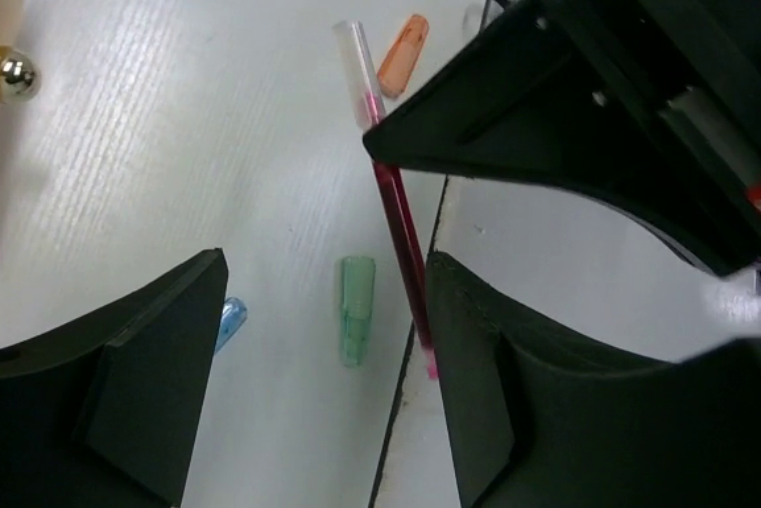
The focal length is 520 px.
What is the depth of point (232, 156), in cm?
38.0
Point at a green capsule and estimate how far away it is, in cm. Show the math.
Location: (355, 309)
Opposite edges: (357, 256), (357, 366)
Span in the image = 366 - 256 = 110 px
Real span ≈ 8.5 cm
Distance from the camera = focal length · real span / span in the image = 520 · 8.5 / 110 = 40.2 cm
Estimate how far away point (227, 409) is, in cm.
35.4
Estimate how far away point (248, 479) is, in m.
0.355
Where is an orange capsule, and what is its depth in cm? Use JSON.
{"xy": [404, 54], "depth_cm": 45.2}
